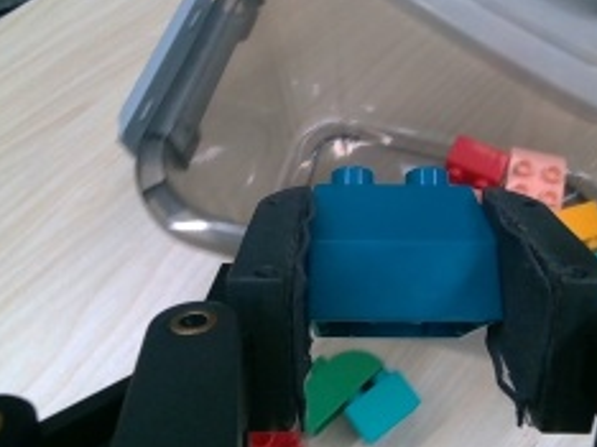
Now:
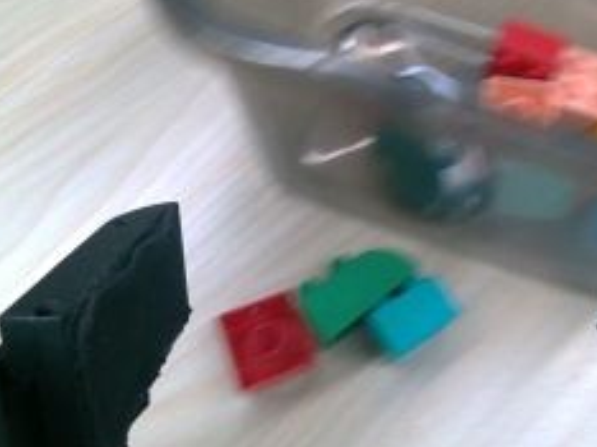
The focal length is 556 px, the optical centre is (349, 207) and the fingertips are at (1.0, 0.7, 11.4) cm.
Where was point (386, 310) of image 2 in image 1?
[360, 402]
